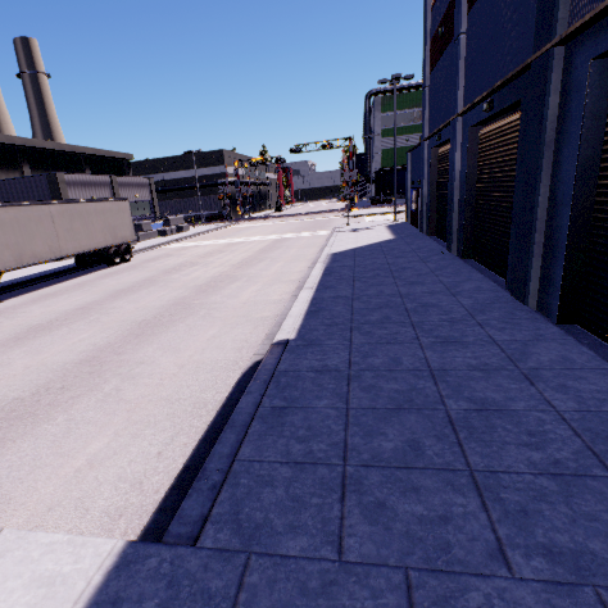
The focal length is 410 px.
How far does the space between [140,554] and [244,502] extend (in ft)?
3.40

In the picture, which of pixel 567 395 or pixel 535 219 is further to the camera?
pixel 535 219

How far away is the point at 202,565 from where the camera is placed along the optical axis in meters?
3.16

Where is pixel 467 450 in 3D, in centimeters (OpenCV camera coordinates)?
(175, 161, 453)

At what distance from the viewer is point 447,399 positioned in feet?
18.6

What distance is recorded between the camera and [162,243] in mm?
36040

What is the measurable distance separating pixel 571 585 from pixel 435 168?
73.9ft

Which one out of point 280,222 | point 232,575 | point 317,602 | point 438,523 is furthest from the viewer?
point 280,222

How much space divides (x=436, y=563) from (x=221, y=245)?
29.9 m

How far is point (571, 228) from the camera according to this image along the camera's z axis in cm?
809

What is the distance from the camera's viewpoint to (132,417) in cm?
616

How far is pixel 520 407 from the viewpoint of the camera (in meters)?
5.37

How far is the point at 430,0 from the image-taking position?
72.6 ft

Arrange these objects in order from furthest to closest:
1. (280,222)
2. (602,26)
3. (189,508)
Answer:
(280,222)
(602,26)
(189,508)

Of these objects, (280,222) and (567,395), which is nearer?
(567,395)

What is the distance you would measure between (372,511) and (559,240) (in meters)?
7.04

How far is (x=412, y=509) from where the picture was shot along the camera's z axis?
12.2 ft

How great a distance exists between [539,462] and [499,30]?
1187 cm

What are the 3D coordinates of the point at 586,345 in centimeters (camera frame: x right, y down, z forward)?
(475, 75, 744)

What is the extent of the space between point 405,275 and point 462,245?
371 centimetres

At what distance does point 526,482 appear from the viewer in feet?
13.1

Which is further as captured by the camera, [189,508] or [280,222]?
[280,222]

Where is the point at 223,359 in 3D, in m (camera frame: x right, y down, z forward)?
(-1.69, 1.18, 8.32)
